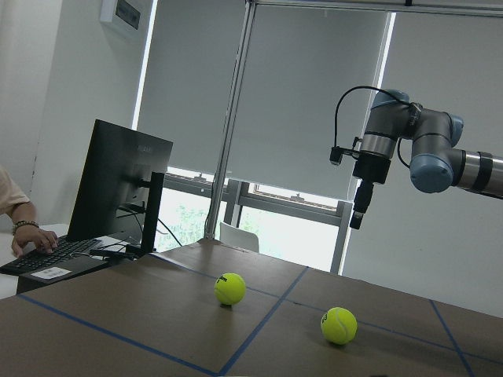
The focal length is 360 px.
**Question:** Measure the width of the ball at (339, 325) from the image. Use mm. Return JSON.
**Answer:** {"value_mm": 68}

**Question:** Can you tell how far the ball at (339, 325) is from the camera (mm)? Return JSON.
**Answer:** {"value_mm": 682}

